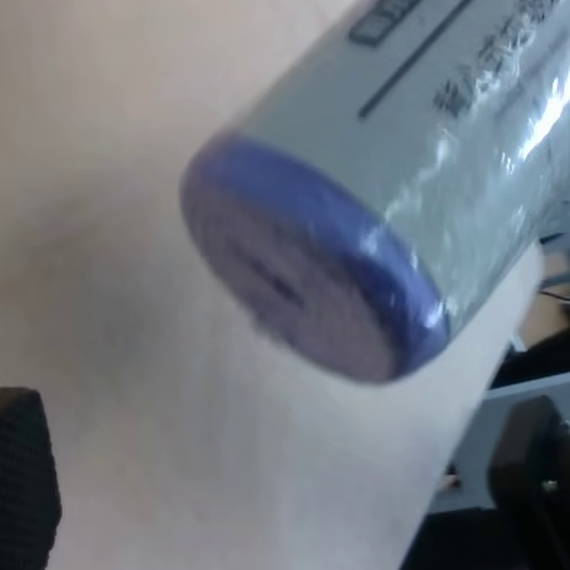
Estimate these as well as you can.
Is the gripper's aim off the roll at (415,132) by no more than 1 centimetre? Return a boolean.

false

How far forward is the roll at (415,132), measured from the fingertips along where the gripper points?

7 centimetres more.

